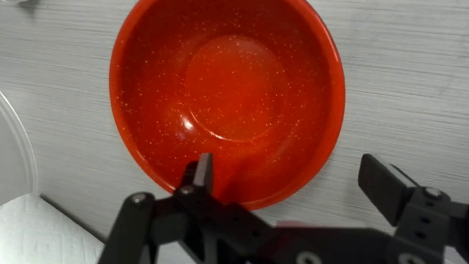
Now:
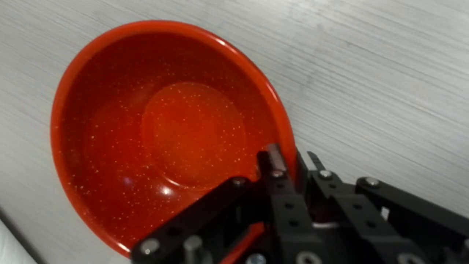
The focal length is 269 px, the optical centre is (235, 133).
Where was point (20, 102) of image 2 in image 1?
hidden
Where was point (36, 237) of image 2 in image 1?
out of view
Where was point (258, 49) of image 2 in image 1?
[425, 49]
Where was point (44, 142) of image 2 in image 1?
hidden
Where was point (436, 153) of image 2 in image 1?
out of view
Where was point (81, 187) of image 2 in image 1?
moved
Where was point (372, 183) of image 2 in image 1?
on the gripper
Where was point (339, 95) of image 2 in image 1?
out of view
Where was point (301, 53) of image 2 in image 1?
out of view
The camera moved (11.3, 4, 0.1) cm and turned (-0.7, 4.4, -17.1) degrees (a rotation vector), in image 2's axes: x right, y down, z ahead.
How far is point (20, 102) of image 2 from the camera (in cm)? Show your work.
In image 1: hidden, so can't triangulate
Estimated depth ≈ 27.6 cm
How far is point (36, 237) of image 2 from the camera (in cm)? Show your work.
In image 1: out of view, so can't triangulate
Estimated depth ≈ 31.0 cm
